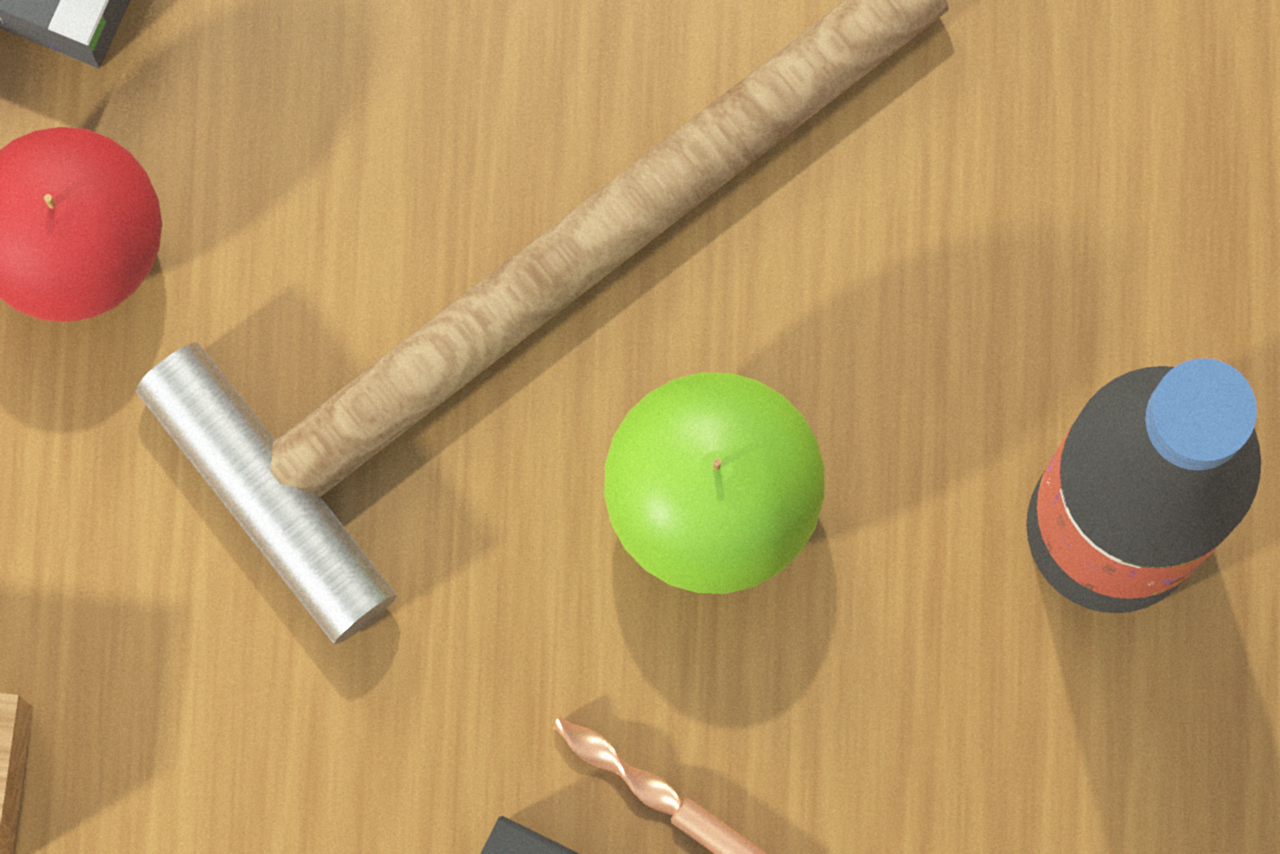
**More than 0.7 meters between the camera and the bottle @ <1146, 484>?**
yes

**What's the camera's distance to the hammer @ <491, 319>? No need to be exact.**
1.4 meters

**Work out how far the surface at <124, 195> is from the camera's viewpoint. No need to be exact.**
1.4 meters

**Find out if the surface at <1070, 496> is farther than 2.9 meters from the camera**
no

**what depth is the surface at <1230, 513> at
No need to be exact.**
1.3 meters

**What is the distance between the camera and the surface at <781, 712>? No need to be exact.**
1.5 meters

